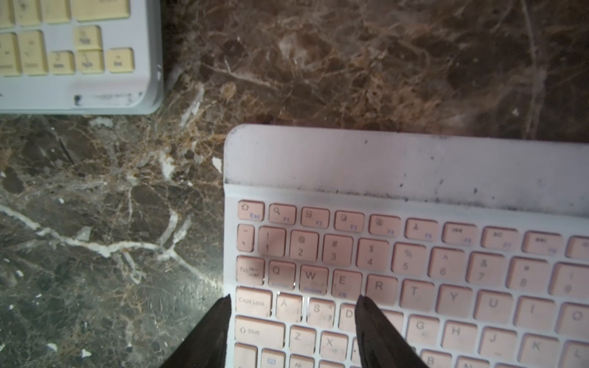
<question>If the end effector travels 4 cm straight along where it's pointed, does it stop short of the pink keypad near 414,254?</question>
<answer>no</answer>
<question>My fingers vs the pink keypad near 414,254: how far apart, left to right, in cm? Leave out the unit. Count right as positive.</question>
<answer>6.0</answer>
